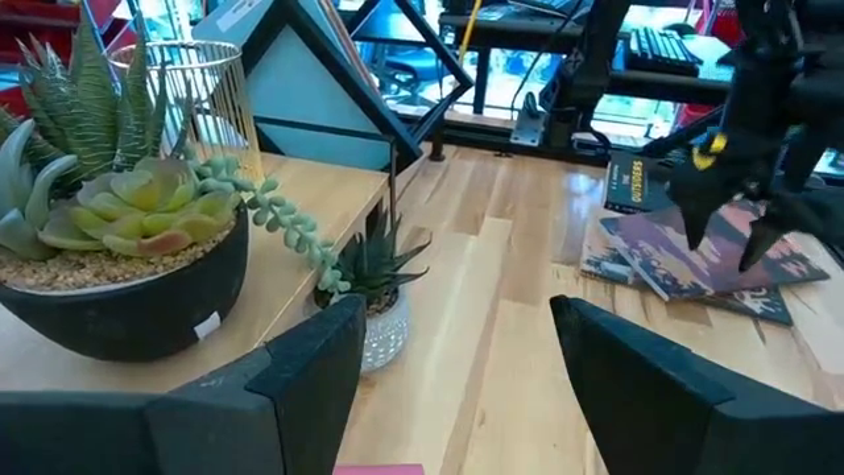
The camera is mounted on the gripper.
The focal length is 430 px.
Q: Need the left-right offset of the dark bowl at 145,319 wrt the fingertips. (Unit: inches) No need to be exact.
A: 5 inches to the left
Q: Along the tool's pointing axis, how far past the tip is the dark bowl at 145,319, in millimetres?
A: 53 millimetres
